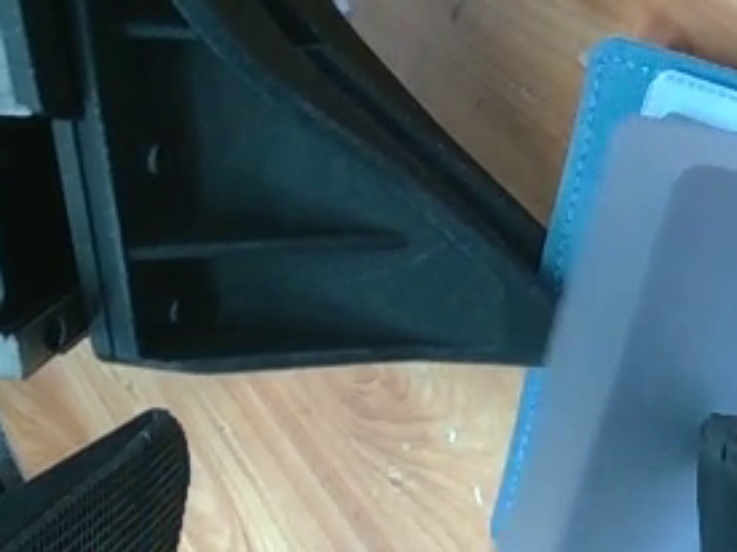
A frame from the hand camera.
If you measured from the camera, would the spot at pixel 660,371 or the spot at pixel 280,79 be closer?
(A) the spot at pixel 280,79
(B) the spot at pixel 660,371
B
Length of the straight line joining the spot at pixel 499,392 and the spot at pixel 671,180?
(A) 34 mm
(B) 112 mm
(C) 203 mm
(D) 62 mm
B
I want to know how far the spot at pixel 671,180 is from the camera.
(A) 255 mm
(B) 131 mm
B
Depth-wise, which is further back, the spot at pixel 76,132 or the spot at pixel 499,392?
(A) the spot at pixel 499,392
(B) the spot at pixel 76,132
A
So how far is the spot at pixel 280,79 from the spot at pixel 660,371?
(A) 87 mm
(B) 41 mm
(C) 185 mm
A
